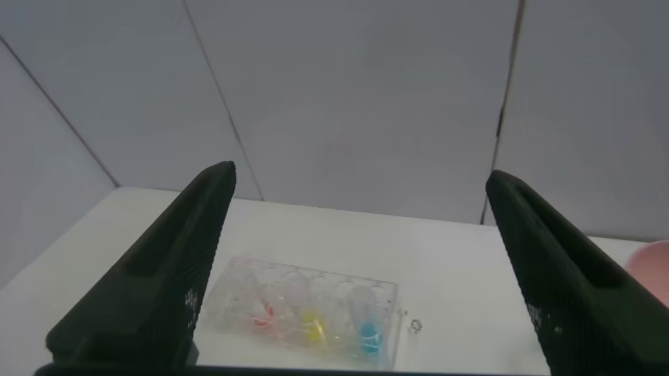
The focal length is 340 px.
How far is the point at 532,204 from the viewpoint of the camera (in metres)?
0.099

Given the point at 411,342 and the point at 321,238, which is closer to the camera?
the point at 411,342

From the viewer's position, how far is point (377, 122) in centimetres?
47.2

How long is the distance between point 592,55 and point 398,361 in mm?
401

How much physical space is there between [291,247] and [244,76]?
28.0 cm

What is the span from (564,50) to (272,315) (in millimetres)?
461

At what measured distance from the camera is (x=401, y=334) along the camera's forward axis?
437 millimetres

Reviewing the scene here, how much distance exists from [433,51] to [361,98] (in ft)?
0.355

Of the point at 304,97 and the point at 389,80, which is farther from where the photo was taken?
the point at 304,97

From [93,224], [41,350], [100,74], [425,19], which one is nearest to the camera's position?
[425,19]

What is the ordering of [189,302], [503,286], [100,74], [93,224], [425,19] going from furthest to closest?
[93,224] > [100,74] > [503,286] > [425,19] > [189,302]

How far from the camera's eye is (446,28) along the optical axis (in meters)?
0.365

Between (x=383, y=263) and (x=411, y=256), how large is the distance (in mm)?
45

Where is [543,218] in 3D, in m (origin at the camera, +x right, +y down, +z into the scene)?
(0.059, 0.008, 0.094)

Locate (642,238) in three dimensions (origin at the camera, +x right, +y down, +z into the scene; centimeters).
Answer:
(44.1, 6.7, 47.7)

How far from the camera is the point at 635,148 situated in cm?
39.5

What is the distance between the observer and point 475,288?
467 millimetres

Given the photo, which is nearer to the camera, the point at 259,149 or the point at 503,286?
the point at 503,286

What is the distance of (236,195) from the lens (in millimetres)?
685

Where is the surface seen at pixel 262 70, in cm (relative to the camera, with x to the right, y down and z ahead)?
(-9.5, -16.7, 46.7)

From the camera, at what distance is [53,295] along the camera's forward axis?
0.581 meters

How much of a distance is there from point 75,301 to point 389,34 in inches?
25.18

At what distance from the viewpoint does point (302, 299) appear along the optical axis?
0.428m
